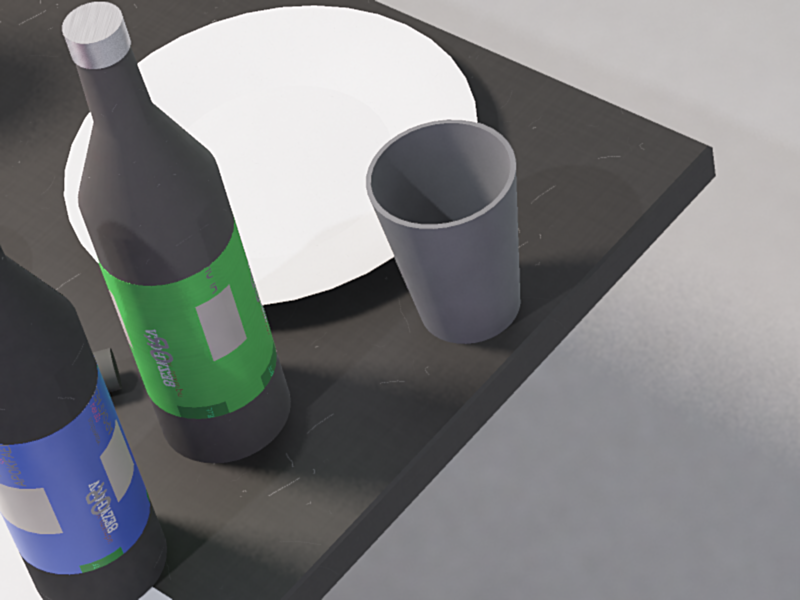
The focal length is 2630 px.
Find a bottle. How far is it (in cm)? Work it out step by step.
Pixel: (172, 257)
Opposite edges: (96, 255), (230, 207)
Apparent size = sqrt((230 - 96)**2 + (255 - 207)**2) = 142 px
Real size ~ 7.5 cm
Depth = focal length * real size / apparent size = 2630 * 7.5 / 142 = 138.9 cm
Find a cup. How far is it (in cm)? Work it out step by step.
Pixel: (463, 254)
Opposite edges: (419, 125), (507, 326)
Apparent size = sqrt((507 - 419)**2 + (326 - 125)**2) = 219 px
Real size ~ 12.8 cm
Depth = focal length * real size / apparent size = 2630 * 12.8 / 219 = 153.7 cm
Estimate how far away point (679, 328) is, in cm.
263.1
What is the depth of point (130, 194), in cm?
133.4
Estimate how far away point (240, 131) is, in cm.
165.3
